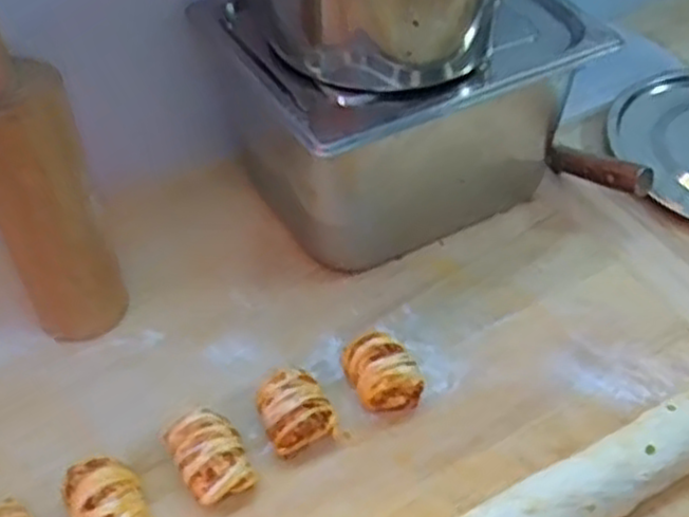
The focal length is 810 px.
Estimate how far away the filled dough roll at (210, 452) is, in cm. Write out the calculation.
Edge pixels: (190, 412), (230, 496)
True span ≈ 7.3 cm
Span in the image = sqrt((230 - 190)^2 + (496 - 412)^2) = 93 px
Distance from the camera = focal length * true span / span in the image = 810 * 7.3 / 93 = 63.6 cm
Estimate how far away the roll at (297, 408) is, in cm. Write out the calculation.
Edge pixels: (275, 372), (312, 445)
True span ≈ 6.8 cm
Span in the image = sqrt((312 - 275)^2 + (445 - 372)^2) = 82 px
Distance from the camera = focal length * true span / span in the image = 810 * 6.8 / 82 = 67.2 cm
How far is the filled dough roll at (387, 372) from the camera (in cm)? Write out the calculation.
Edge pixels: (364, 334), (408, 409)
True span ≈ 7.4 cm
Span in the image = sqrt((408 - 364)^2 + (409 - 334)^2) = 87 px
Distance from the camera = focal length * true span / span in the image = 810 * 7.4 / 87 = 68.9 cm
